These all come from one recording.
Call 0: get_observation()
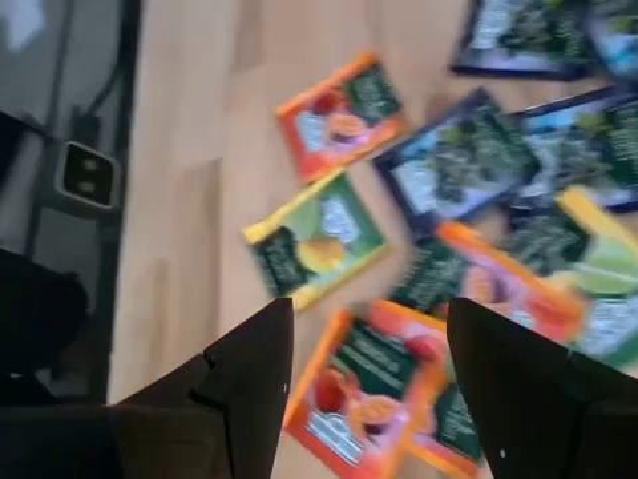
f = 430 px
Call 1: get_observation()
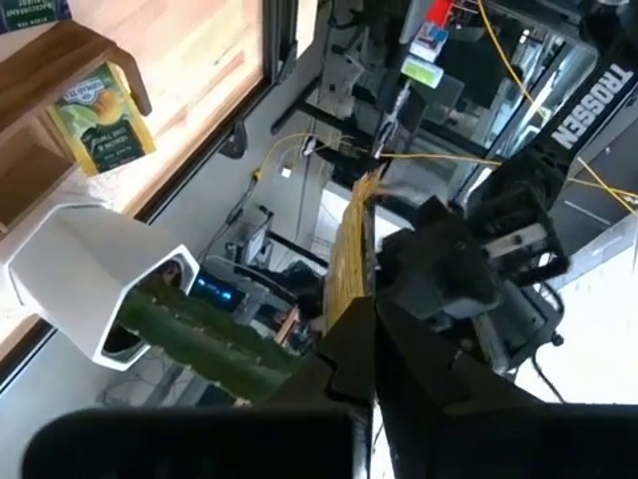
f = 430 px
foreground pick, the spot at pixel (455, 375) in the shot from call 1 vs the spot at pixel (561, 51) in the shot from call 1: The spot at pixel (455, 375) in the shot from call 1.
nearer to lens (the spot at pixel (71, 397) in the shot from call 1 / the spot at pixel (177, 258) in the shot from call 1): The spot at pixel (177, 258) in the shot from call 1.
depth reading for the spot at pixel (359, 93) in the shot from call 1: 151.0 inches.
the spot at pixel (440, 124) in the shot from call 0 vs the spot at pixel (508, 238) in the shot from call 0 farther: The spot at pixel (440, 124) in the shot from call 0.
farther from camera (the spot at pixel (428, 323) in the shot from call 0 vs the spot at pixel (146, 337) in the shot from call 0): The spot at pixel (146, 337) in the shot from call 0.
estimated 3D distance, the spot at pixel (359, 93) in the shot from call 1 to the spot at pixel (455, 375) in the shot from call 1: 158.0 inches.
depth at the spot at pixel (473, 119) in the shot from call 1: 169.0 inches.
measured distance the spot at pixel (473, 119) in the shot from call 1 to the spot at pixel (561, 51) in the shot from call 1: 38.1 inches.
